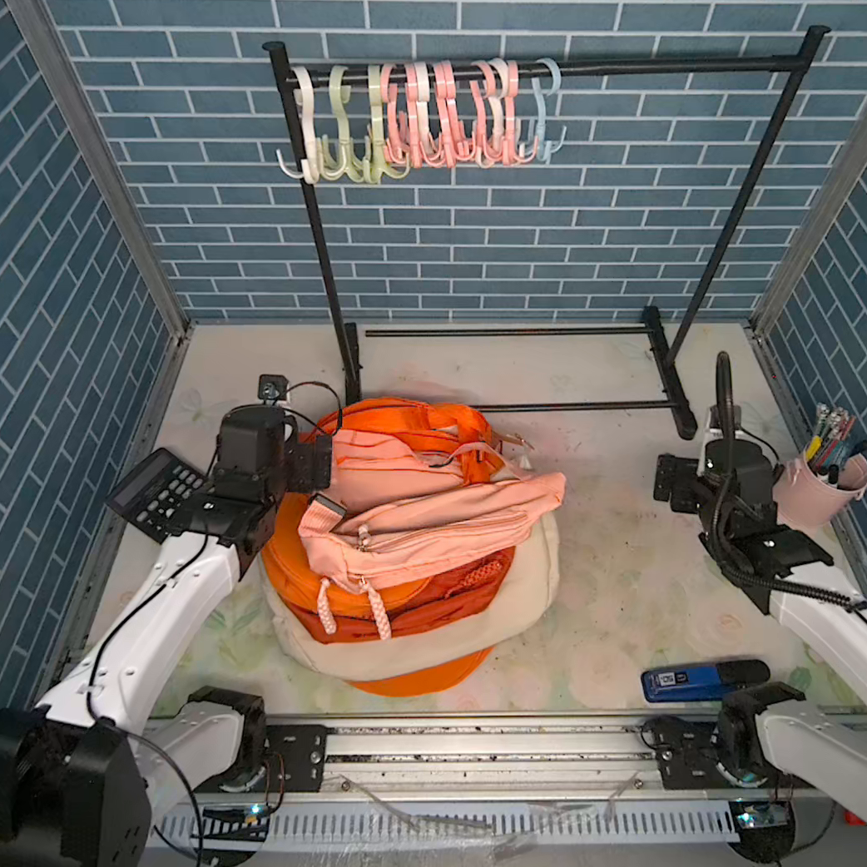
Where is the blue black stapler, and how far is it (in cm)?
(696, 678), 77.4 cm
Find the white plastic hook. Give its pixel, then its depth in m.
(308, 171), 0.722 m
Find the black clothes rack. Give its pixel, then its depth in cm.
(665, 359), 114.4 cm
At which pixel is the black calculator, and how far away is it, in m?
(157, 492), 0.964 m
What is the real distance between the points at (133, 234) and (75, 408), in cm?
32.9
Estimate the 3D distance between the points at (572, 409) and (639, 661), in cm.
42.3
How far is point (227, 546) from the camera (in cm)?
55.5
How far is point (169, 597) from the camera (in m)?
0.499
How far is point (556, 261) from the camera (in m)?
1.158
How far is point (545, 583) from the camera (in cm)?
77.6
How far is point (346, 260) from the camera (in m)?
1.146
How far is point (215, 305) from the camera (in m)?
1.243
